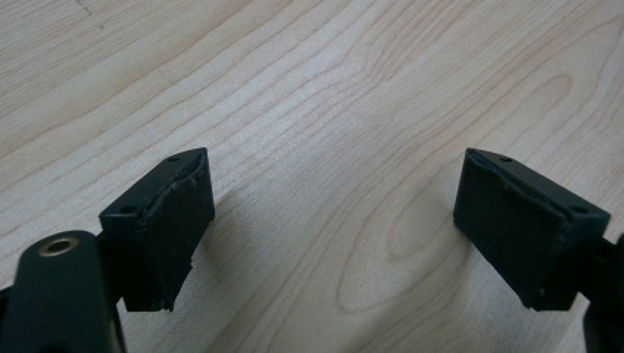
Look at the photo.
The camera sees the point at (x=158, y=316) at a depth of 11.0 cm.
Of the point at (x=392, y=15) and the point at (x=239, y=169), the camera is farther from the point at (x=392, y=15).
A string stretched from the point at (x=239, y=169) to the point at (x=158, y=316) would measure 5.9 cm.
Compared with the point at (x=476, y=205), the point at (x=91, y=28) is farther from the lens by 5.7 cm.
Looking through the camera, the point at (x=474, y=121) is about 13.5 cm away.
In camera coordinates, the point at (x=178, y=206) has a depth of 8.1 cm.
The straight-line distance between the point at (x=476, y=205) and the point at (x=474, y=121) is 5.9 cm.
